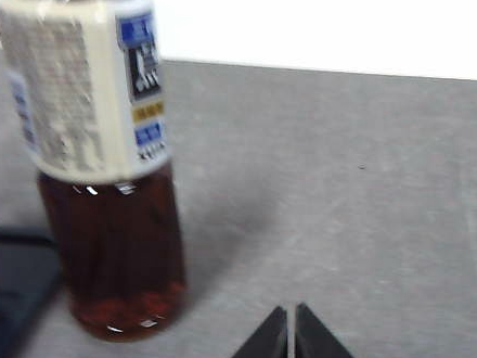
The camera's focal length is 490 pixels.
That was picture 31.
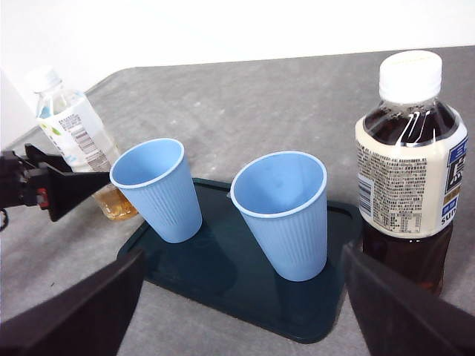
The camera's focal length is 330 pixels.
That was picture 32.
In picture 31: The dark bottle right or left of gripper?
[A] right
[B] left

B

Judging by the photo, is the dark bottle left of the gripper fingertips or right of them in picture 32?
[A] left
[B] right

B

